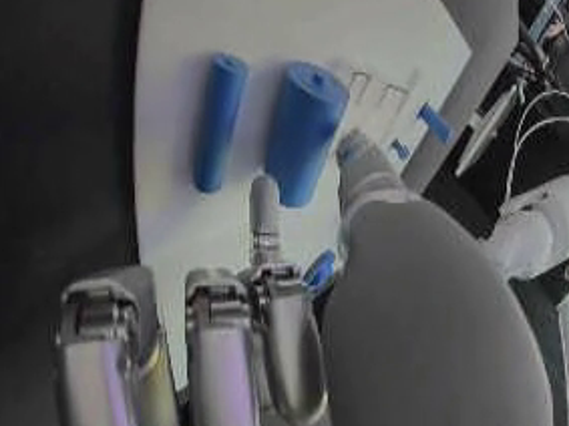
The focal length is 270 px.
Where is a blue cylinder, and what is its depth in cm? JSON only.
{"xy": [312, 103], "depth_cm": 11.6}
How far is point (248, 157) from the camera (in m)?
0.144
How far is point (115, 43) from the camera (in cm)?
6.3
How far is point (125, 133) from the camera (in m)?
0.085
